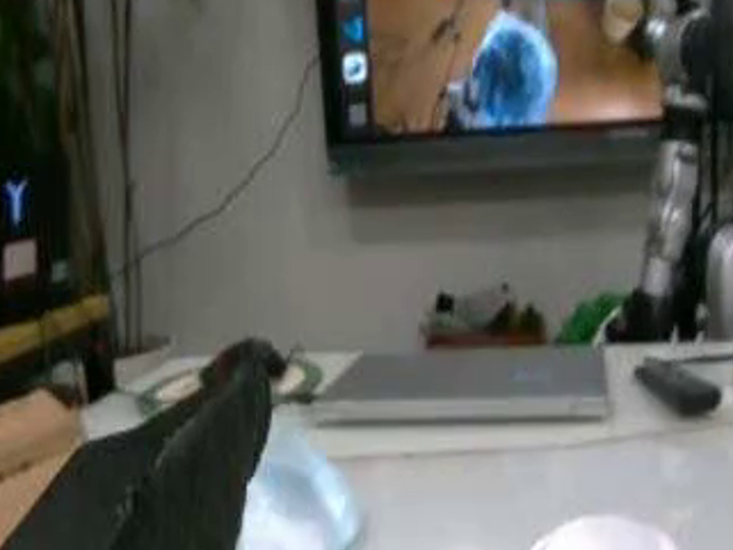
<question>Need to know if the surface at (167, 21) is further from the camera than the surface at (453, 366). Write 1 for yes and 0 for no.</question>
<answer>1</answer>
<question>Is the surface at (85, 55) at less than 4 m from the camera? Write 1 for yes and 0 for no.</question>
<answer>1</answer>
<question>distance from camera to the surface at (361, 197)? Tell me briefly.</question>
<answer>Approximately 2.75 m.</answer>
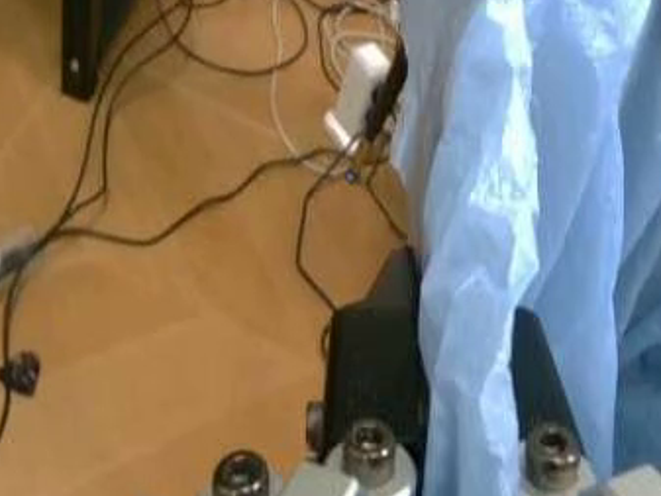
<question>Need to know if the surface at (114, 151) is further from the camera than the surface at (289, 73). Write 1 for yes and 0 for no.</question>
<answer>0</answer>
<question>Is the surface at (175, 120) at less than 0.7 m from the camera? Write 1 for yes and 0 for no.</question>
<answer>0</answer>
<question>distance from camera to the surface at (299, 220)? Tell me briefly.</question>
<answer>Approximately 1.23 m.</answer>
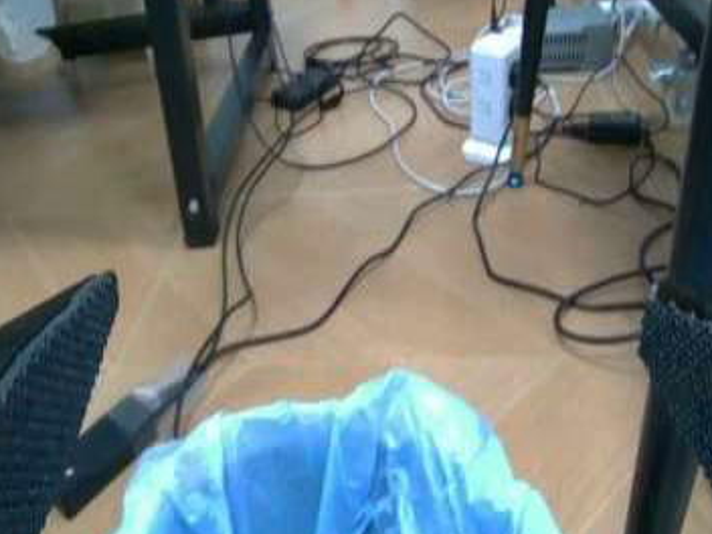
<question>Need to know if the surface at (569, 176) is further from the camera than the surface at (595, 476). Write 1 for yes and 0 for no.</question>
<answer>1</answer>
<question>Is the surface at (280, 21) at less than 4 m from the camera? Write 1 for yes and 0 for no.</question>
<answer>1</answer>
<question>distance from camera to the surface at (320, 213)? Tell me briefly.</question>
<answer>Approximately 1.14 m.</answer>
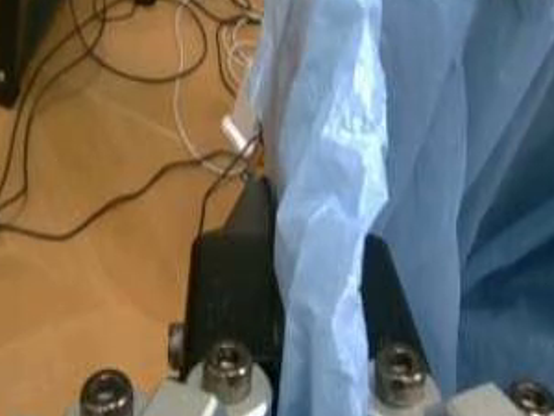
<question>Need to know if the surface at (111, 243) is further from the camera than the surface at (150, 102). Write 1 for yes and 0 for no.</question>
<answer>0</answer>
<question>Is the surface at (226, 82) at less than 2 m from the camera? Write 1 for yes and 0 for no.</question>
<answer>1</answer>
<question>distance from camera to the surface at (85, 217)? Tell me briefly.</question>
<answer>Approximately 1.13 m.</answer>
